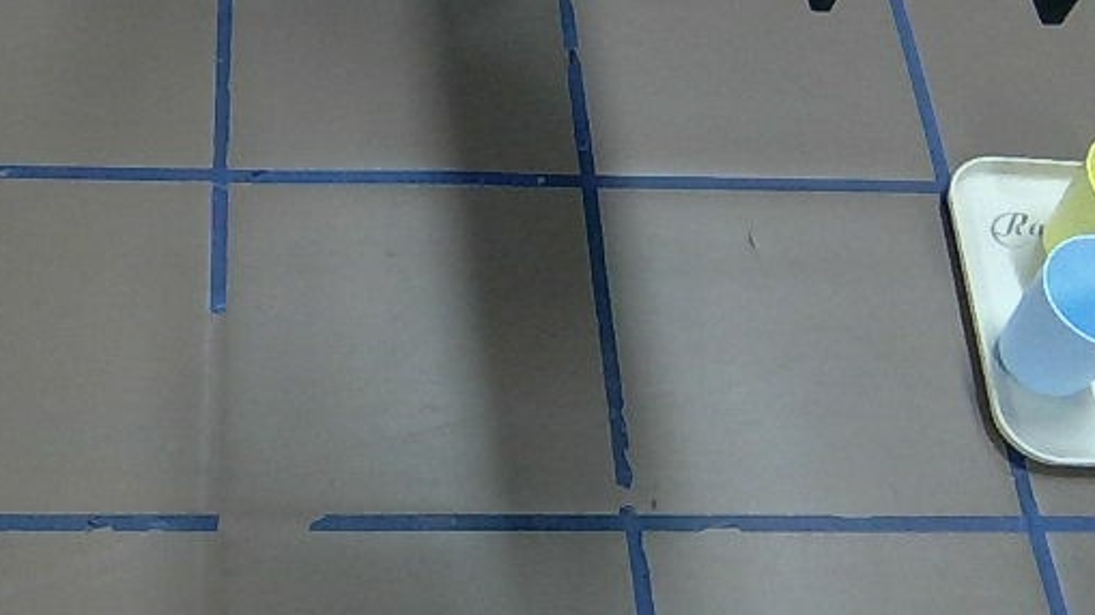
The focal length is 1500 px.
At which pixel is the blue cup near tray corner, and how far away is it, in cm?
(1093, 299), 90.5 cm
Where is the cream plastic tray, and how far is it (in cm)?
(1003, 211), 98.1 cm
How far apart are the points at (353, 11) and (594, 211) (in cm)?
22.4
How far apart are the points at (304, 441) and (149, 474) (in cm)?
9.2
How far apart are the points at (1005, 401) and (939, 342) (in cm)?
5.3
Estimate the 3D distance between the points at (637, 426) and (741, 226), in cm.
16.7
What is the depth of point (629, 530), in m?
0.862
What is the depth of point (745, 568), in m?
0.853
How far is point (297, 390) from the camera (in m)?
0.897
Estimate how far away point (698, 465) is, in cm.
88.3
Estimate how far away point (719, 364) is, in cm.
91.6
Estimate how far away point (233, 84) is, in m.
1.002
